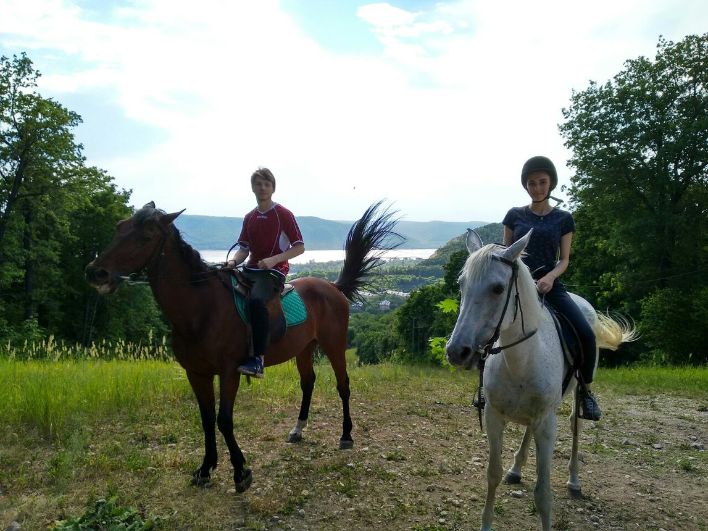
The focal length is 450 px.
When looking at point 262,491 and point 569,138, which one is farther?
point 569,138

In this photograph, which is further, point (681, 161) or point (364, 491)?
point (681, 161)

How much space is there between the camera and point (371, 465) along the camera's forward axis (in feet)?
15.8

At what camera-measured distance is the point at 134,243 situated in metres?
3.66

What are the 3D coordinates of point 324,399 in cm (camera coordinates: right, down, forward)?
(-47, 216, 717)

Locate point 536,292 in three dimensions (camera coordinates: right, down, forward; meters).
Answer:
(1.31, 0.20, 3.19)

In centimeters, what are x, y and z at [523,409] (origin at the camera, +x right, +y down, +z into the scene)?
(124, 105, 325)

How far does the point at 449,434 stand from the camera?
19.5 ft

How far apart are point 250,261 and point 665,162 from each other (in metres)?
25.5

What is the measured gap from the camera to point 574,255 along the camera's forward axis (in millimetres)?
31391

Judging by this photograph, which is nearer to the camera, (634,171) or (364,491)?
(364,491)

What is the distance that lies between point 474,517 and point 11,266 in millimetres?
24961

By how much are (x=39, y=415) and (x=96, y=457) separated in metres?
1.19

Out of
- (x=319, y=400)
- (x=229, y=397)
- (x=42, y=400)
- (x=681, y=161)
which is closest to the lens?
(x=229, y=397)

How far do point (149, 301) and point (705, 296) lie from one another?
99.1ft

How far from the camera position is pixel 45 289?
2453 cm

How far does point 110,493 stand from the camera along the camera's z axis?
3.79 meters

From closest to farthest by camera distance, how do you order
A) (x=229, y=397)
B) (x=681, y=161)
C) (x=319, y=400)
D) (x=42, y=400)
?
(x=229, y=397) < (x=42, y=400) < (x=319, y=400) < (x=681, y=161)

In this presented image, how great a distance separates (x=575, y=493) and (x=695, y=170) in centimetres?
2435

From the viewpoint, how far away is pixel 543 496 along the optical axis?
3.24m

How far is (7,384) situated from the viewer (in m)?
5.66

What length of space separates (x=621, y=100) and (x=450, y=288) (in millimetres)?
13796

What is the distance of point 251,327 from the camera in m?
4.18
